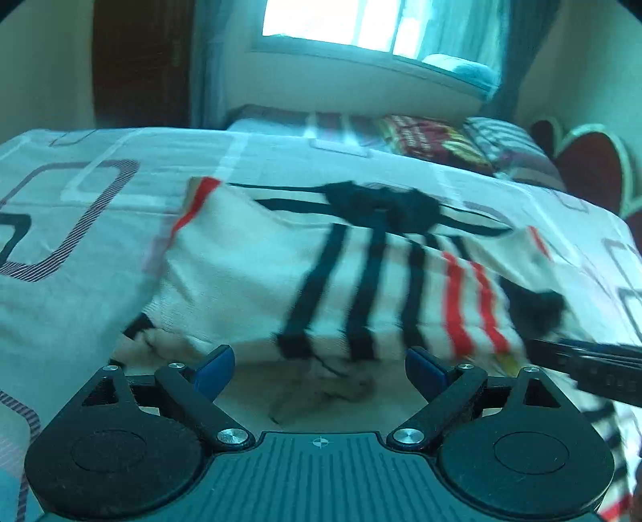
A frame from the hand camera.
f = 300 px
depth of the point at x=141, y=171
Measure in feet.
about 1.1 feet

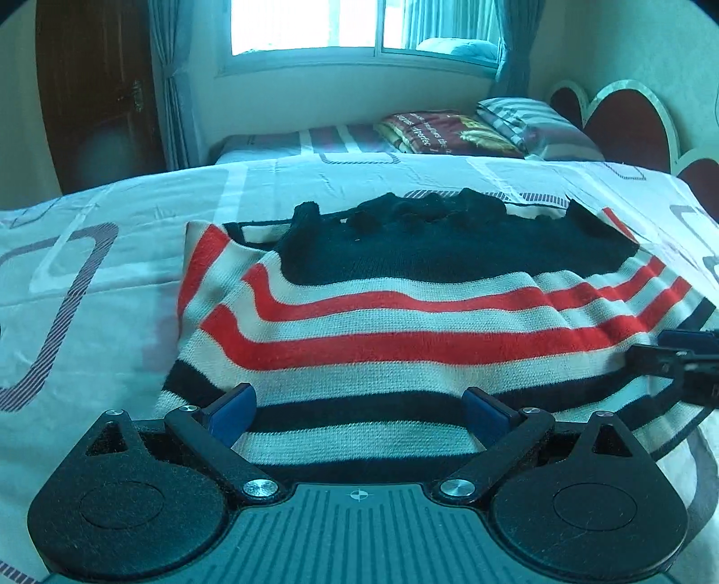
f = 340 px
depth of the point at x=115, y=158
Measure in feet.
about 4.8 feet

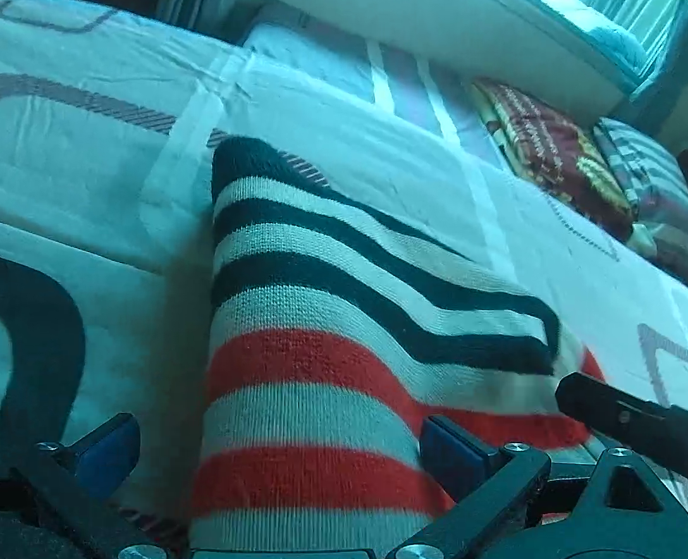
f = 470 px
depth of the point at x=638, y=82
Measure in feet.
about 5.8 feet

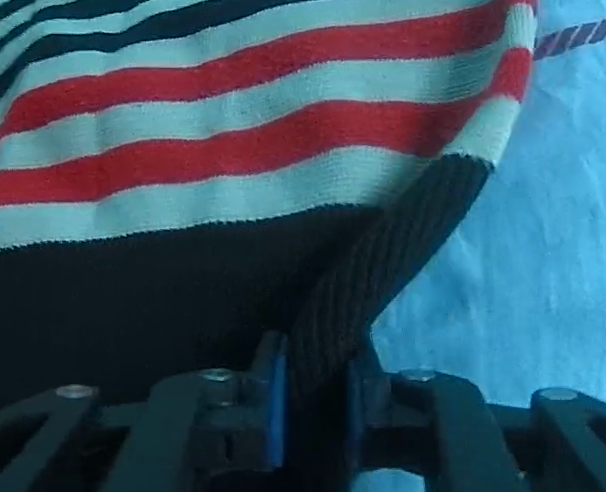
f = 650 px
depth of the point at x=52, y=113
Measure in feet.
about 0.8 feet

